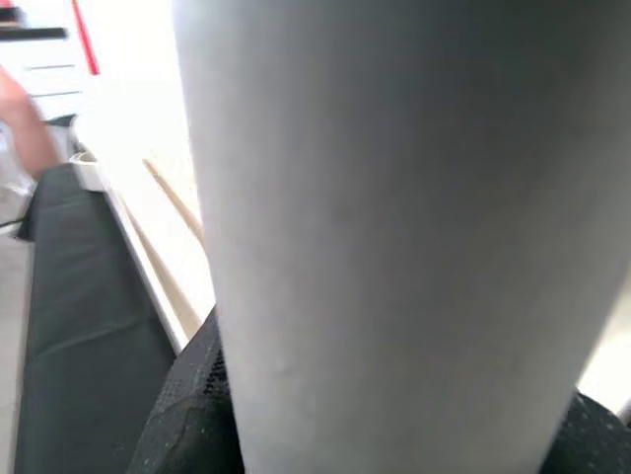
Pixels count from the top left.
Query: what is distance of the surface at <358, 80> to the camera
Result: roughly 4.1 centimeters
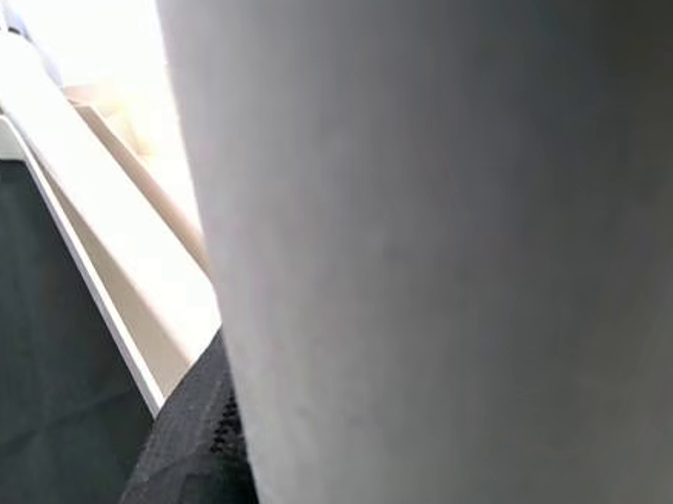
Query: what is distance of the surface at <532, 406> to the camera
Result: roughly 4.9 centimeters
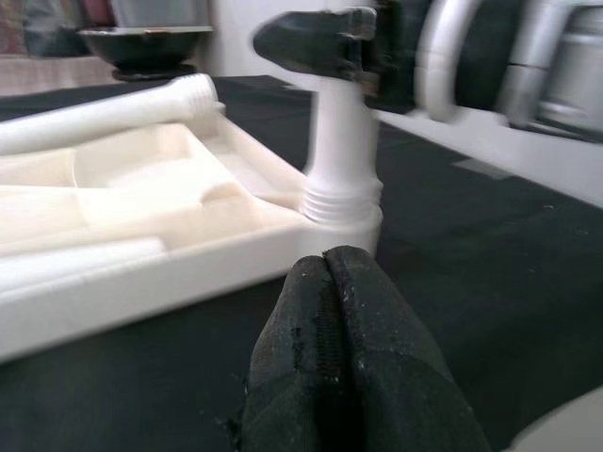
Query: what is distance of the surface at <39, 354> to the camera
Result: roughly 20.7 centimeters
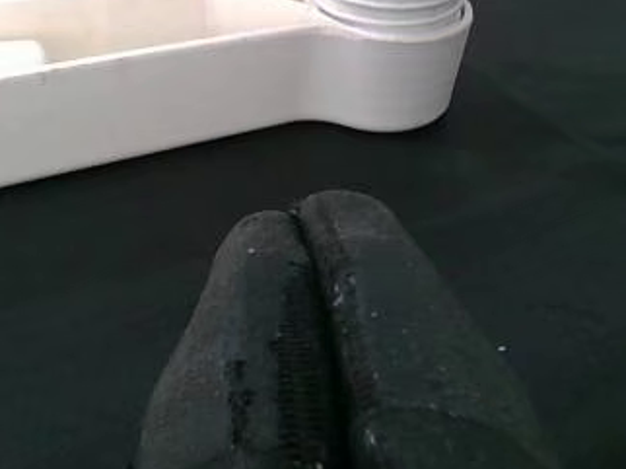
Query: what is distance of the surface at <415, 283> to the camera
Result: roughly 7.5 centimeters
